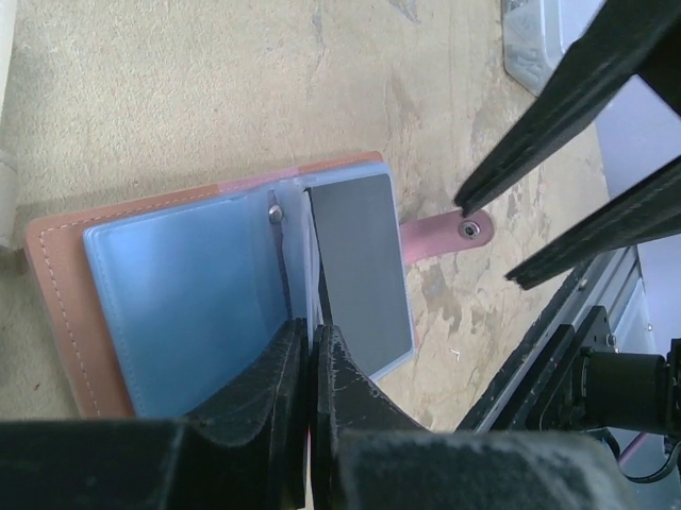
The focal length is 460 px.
depth to the surface at (657, 262) (inches) = 23.7
range to the surface at (369, 39) (inches) = 9.6
the surface at (185, 47) distance to camera (inches) = 6.5
camera proximity the surface at (549, 148) vs the surface at (334, 104) = surface at (549, 148)
sensor-to-surface at (203, 233) distance (inches) = 5.7
sensor-to-surface at (590, 397) distance (inches) = 14.9
